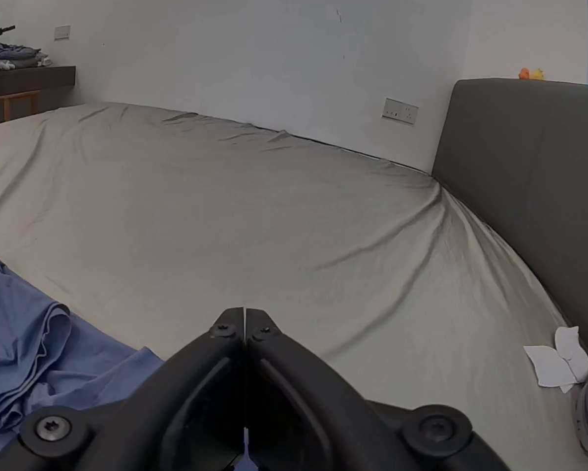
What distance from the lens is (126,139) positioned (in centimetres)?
78.1

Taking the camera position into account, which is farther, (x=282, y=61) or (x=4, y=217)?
(x=282, y=61)

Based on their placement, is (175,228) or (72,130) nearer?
(175,228)

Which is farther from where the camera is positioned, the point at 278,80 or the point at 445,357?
the point at 278,80

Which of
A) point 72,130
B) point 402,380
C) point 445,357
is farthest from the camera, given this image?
point 72,130

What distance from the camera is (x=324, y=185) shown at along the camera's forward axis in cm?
80.0

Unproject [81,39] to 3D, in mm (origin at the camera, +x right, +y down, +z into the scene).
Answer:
(-1328, -1227, 1107)

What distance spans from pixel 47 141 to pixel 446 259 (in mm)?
1186

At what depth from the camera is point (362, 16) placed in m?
1.04

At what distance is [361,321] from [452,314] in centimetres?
17.7

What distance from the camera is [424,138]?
1302mm

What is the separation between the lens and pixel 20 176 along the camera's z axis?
42.2 centimetres

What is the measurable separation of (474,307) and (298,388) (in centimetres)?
50.0

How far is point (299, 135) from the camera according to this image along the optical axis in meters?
1.36

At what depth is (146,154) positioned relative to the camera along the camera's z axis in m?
0.71

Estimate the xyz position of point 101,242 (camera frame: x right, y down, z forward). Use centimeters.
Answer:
(-29.2, 1.9, 36.1)

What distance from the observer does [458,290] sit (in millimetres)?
475

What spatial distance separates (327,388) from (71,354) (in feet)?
0.93

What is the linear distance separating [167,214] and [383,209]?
21.43 inches

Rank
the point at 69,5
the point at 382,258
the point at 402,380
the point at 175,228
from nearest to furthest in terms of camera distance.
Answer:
the point at 402,380 → the point at 175,228 → the point at 382,258 → the point at 69,5

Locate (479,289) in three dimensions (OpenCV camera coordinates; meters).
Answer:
(0.374, 0.119, 0.486)

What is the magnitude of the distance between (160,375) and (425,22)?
157.9 centimetres

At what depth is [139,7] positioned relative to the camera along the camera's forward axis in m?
1.03
